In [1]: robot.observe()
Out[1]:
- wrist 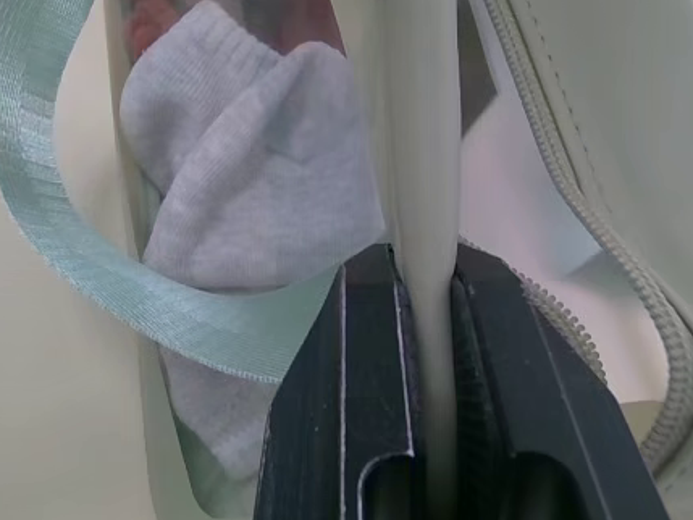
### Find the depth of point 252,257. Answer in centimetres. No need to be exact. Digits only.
18

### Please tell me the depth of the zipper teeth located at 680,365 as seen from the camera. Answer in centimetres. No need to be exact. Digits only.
8

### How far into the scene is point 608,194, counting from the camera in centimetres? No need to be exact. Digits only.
10

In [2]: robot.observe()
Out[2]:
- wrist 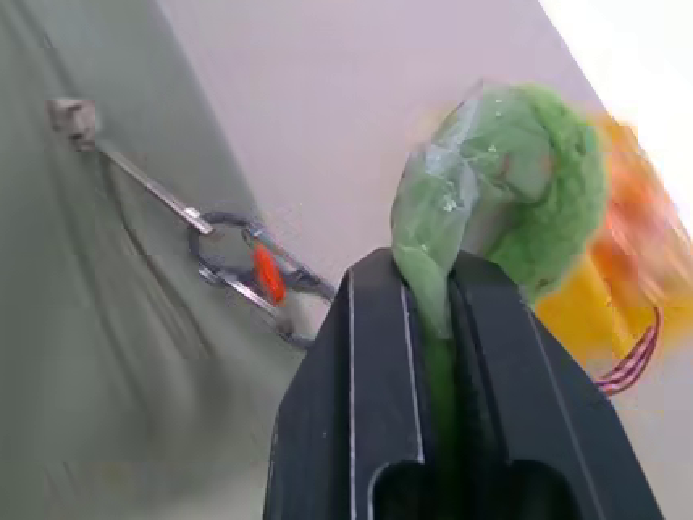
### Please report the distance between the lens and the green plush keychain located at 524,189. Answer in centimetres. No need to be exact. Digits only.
10

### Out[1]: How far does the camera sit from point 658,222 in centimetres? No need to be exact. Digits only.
10

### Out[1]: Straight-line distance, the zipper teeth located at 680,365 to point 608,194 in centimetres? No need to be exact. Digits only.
3

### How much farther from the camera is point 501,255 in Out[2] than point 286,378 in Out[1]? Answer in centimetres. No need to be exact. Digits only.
4

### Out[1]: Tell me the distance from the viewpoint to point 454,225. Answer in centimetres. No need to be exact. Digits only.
8

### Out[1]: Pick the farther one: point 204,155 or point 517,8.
point 204,155

